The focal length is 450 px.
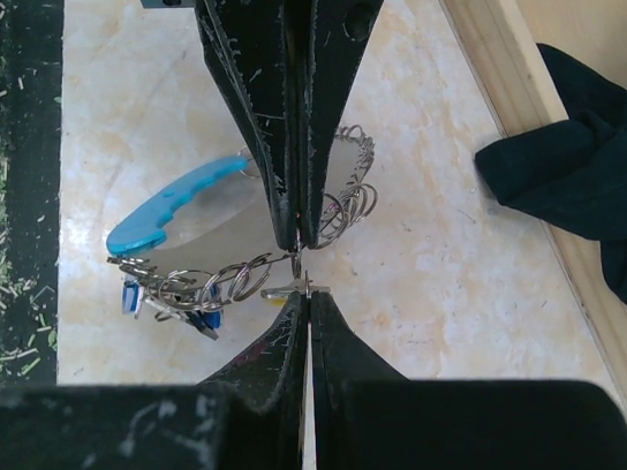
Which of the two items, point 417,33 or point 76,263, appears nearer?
point 76,263

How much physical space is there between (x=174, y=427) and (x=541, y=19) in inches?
18.02

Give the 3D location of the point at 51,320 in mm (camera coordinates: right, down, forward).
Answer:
(-159, 52, 274)

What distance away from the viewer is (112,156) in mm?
278

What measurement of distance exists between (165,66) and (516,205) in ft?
0.864

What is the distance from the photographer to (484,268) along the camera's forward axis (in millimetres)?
356

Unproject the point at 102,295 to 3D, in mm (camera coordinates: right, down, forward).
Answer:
(-126, 36, 270)

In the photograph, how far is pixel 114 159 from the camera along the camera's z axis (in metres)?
0.278

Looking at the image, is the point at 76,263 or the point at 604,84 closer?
the point at 76,263

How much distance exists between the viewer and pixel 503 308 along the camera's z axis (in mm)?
359

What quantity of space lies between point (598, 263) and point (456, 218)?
0.376 ft

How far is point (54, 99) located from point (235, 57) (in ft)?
0.744

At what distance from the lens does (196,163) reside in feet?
0.961

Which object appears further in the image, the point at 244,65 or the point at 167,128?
the point at 167,128

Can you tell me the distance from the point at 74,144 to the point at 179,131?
0.061m

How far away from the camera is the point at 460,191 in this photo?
354 mm

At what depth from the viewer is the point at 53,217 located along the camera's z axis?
0.279 m

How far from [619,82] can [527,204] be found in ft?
0.635

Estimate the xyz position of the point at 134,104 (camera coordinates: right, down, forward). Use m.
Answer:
(-0.112, -0.082, 0.284)

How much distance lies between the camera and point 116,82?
0.924ft

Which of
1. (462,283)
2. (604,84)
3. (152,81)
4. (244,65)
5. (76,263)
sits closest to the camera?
(244,65)

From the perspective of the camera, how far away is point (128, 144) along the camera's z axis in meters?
0.281

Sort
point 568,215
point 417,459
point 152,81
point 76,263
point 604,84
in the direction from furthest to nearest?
point 604,84 → point 568,215 → point 152,81 → point 76,263 → point 417,459
